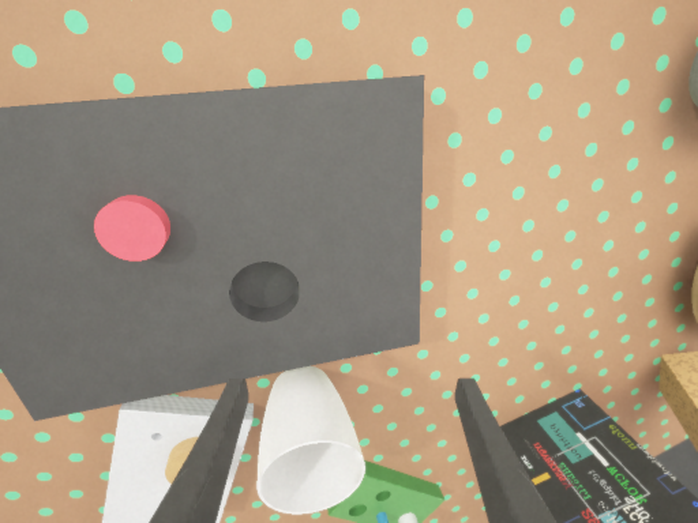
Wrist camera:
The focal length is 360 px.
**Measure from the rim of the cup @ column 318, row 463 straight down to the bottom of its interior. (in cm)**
5.5

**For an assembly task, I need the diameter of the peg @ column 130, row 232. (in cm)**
2.3

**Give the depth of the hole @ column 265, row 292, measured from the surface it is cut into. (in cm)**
1.2

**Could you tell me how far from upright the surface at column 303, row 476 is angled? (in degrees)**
4

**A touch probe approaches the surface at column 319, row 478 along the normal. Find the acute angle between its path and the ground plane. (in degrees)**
3

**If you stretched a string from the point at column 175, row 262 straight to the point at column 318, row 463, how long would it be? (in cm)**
13.3

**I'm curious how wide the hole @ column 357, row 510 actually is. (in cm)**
1.4

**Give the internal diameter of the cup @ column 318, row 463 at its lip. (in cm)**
4.7

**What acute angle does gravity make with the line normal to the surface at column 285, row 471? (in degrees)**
85

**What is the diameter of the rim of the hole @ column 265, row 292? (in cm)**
3.1

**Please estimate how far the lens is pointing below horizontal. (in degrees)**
62

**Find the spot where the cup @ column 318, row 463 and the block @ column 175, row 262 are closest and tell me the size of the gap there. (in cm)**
1.2

